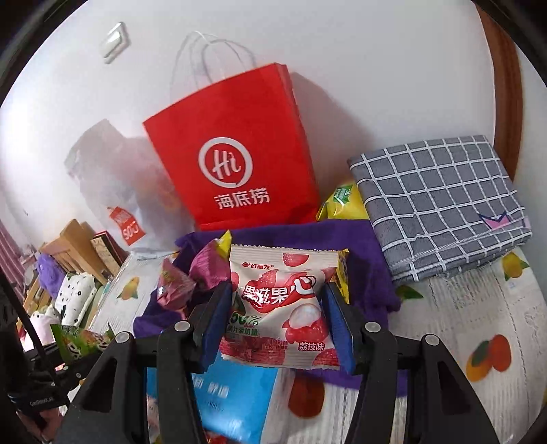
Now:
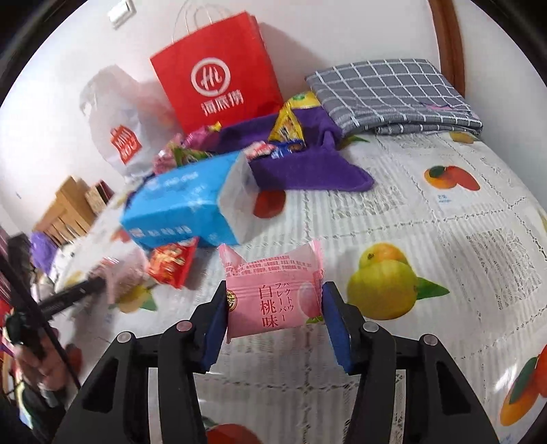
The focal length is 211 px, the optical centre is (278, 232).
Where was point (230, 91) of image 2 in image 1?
[252, 187]
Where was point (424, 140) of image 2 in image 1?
[478, 284]
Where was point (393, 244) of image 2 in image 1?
out of view
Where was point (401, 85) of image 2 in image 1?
[460, 182]
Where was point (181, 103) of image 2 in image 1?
[188, 190]
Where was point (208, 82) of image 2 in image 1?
[222, 169]
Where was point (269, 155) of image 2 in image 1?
hidden
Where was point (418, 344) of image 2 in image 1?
on the gripper
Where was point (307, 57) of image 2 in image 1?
[352, 129]
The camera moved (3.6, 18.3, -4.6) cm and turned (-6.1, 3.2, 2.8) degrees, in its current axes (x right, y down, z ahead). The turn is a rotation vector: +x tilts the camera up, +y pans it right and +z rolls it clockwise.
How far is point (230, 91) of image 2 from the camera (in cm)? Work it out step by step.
In image 1: (252, 187)
Lens distortion: too large to triangulate
Estimated depth ≈ 34.6 cm
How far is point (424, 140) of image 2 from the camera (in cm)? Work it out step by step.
In image 1: (478, 284)
Lens distortion: too large to triangulate
Estimated depth ≈ 24.8 cm
